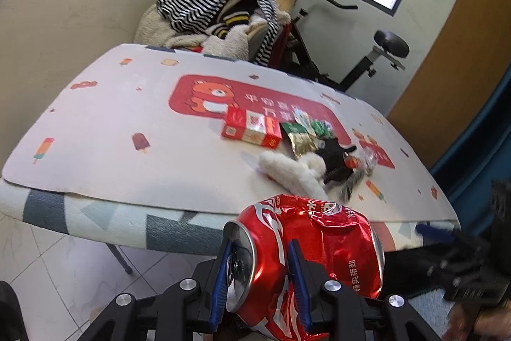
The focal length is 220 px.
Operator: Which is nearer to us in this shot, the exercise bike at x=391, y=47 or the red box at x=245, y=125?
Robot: red box
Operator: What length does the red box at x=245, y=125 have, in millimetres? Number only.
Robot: 87
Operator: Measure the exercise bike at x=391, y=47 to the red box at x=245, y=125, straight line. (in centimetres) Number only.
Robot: 99.8
